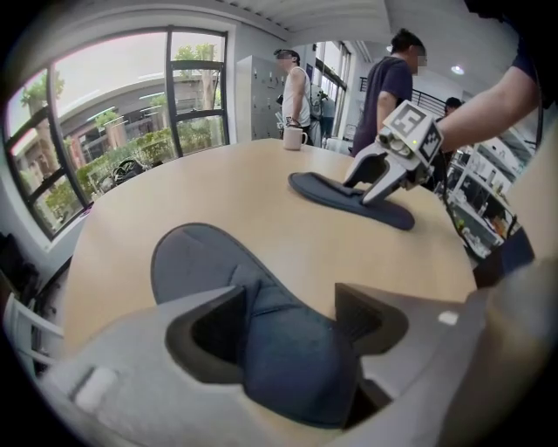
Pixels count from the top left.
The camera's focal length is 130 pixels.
- I need to know if the worktop seen at <261, 192> is closer than 120 mm to the camera.
A. Yes
B. No
- B
- distance camera point <207, 113>
A. 2766 mm
B. 1653 mm
- B
- Judging by depth only, is point <316, 202> nearer to the viewer than point <255, 254>?
A. No
B. Yes
- A
